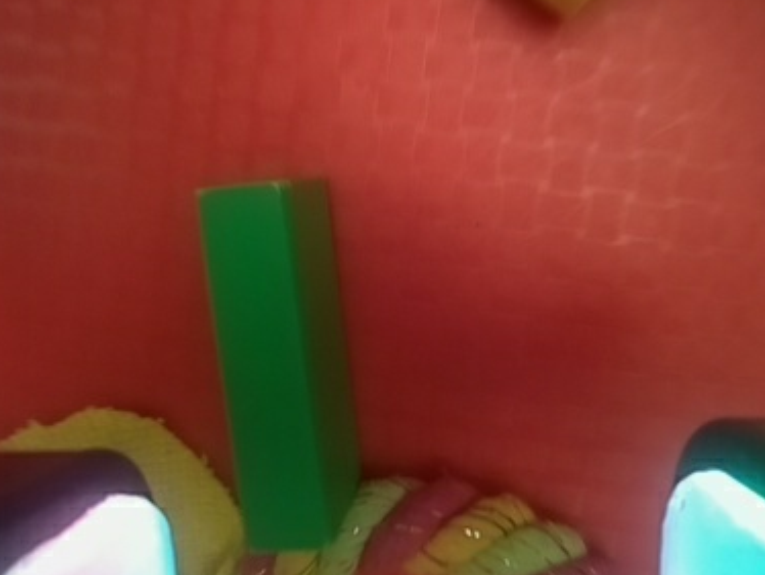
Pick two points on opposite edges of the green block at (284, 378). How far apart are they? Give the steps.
True span ≈ 6.1 cm
Edge pixels: (261, 182), (305, 550)
Span in the image = √((305 - 261)² + (550 - 182)²) = 371 px
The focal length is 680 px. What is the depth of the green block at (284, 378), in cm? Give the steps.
Depth = focal length · true span / span in the image = 680 · 6.1 / 371 = 11.2 cm
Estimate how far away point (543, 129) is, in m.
0.132
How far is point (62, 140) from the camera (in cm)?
14.2
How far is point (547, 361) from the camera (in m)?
0.135
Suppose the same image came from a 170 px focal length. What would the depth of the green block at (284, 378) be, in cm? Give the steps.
Depth = focal length · true span / span in the image = 170 · 6.1 / 371 = 2.8 cm
